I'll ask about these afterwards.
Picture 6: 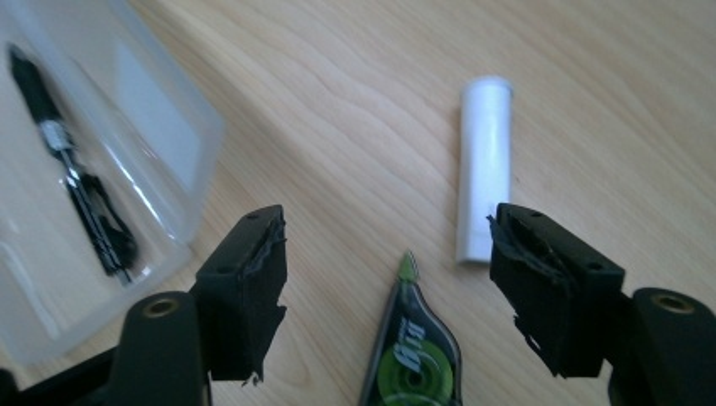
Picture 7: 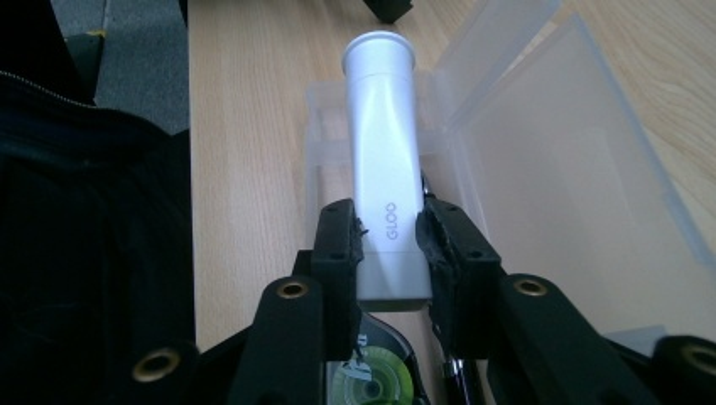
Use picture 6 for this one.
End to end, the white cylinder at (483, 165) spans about 3.5 inches.
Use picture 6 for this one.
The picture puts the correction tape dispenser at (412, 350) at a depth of 5.9 inches.
